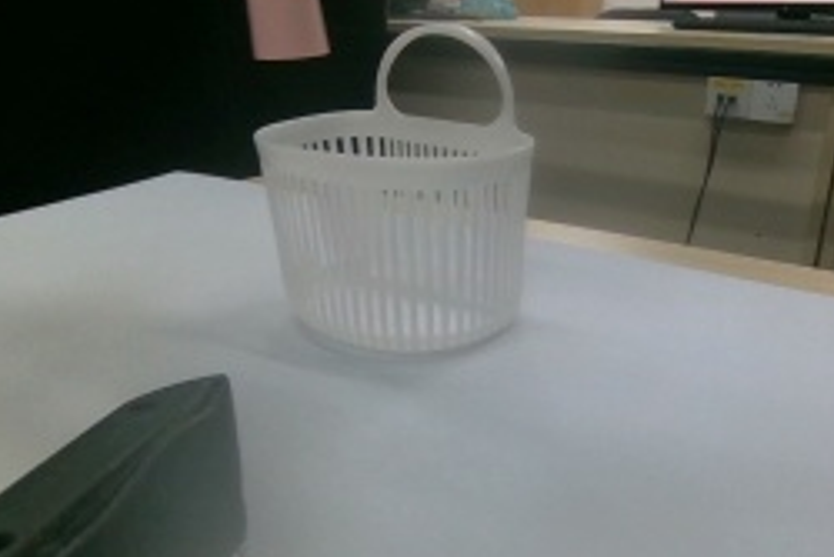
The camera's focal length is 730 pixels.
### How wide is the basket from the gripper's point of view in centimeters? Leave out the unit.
12.8

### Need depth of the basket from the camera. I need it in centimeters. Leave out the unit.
31.3

